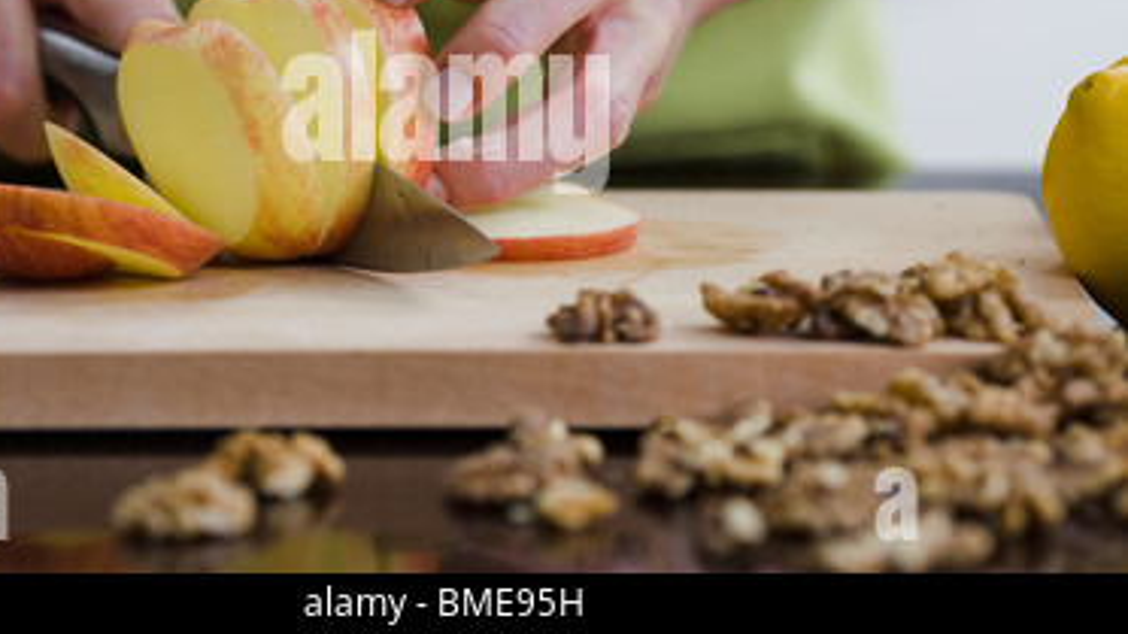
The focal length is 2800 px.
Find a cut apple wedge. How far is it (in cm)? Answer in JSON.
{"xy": [92, 225], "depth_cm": 67.4}
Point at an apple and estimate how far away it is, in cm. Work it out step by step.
Pixel: (277, 110)
Opposite edges: (128, 134), (419, 86)
Apparent size = √((419 − 128)² + (134 − 86)²) = 295 px
Physical size ≈ 7.3 cm
Distance from the camera = focal length × physical size / apparent size = 2800 × 7.3 / 295 = 69.3 cm
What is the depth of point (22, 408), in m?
0.615
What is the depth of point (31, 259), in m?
0.680
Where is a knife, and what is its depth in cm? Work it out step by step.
Pixel: (386, 213)
Opposite edges: (40, 56), (483, 262)
Apparent size = √((483 − 40)² + (262 − 56)²) = 489 px
Physical size ≈ 12.2 cm
Distance from the camera = focal length × physical size / apparent size = 2800 × 12.2 / 489 = 69.9 cm
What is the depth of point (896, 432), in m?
0.585
